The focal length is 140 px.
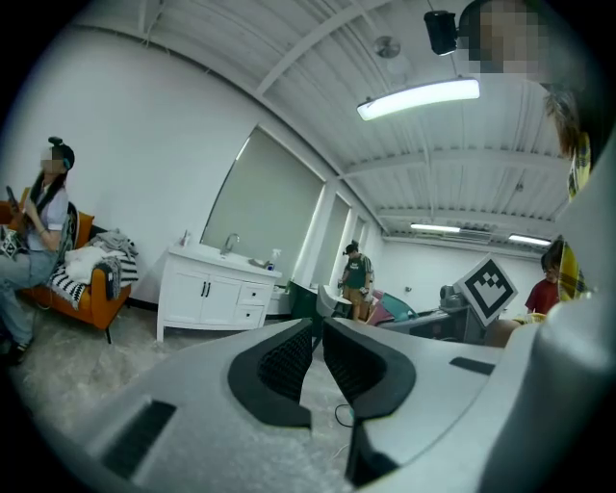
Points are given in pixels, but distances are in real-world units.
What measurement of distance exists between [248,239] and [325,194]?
1.634 m

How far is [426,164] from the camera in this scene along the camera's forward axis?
155.0 centimetres

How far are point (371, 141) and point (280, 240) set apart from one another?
2089 mm

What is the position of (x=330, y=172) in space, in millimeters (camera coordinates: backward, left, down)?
(-2603, -366, -1404)

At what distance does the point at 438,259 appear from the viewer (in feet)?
11.927

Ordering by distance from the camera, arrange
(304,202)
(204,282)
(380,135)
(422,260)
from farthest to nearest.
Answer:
(422,260) > (304,202) > (380,135) > (204,282)

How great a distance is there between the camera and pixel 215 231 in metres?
1.540

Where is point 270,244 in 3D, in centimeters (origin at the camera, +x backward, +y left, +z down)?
(-212.8, 60.6, -2.9)

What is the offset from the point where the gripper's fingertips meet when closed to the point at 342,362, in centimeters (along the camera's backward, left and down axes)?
(3.7, -1.0, 1.7)

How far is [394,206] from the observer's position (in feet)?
11.239

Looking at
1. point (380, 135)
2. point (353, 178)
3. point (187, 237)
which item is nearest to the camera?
point (187, 237)

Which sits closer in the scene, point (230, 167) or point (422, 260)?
point (230, 167)

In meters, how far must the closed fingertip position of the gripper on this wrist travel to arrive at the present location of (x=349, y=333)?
0.036

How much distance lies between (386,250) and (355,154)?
3594 millimetres

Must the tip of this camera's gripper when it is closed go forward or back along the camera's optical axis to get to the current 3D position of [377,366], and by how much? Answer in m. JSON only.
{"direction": "back", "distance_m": 0.058}

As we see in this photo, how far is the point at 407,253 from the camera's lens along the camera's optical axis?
4297 mm

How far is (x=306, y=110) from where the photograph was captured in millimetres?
1597

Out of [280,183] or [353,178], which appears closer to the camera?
[280,183]

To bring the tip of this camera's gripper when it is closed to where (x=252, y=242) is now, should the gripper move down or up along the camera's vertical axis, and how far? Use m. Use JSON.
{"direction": "up", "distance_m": 0.106}

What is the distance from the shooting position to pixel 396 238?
4.498 m

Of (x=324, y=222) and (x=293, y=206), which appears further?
(x=324, y=222)

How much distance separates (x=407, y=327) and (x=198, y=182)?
1.836m

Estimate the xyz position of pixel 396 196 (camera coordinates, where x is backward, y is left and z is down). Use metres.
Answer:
(-3.000, -1.953, -1.137)

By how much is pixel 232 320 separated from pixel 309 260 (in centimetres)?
154.1

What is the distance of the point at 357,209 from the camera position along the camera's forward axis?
3420mm

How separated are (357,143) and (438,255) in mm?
4079

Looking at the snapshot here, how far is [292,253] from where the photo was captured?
2442 mm
